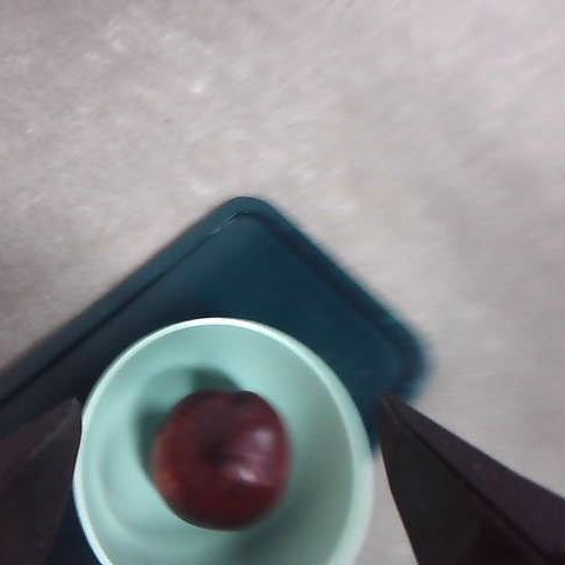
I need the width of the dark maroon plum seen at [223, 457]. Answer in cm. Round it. about 6 centimeters
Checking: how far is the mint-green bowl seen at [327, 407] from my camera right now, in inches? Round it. about 10 inches
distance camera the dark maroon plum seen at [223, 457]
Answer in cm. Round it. about 23 centimeters
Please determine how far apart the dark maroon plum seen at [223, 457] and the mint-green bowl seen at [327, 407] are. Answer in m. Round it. about 0.06 meters
